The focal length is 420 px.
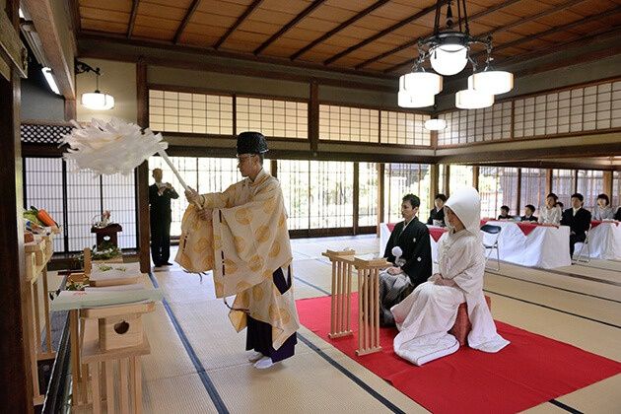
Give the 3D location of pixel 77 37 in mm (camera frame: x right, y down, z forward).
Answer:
(-3576, -2593, 6453)

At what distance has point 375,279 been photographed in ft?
10.9

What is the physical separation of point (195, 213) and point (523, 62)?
779cm

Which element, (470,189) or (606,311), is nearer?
(470,189)

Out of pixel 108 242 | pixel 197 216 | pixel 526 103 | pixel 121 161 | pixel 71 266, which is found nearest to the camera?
pixel 121 161

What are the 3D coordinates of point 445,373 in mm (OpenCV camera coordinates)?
(923, 1139, 2885)

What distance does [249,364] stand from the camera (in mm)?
3061

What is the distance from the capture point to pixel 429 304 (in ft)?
10.8

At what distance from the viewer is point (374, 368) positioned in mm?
2988

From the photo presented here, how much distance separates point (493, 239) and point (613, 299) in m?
2.63

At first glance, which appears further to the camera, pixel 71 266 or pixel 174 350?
pixel 71 266

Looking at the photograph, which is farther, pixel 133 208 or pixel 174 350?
pixel 133 208

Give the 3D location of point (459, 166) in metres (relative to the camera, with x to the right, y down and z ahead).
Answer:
(3.96, -1.09, 11.16)

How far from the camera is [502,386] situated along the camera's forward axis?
2680mm

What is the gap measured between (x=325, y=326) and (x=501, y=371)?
154 cm

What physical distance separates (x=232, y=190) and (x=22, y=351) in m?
1.65

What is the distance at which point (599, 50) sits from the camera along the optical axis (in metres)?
6.73

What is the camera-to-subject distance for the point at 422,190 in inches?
468

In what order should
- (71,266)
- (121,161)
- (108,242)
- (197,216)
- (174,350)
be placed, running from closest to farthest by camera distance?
1. (121,161)
2. (197,216)
3. (174,350)
4. (108,242)
5. (71,266)

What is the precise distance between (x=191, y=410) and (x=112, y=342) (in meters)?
0.96

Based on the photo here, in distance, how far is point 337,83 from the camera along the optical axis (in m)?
8.93

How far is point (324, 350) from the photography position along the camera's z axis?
10.9 ft

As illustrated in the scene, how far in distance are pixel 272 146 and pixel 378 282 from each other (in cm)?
571
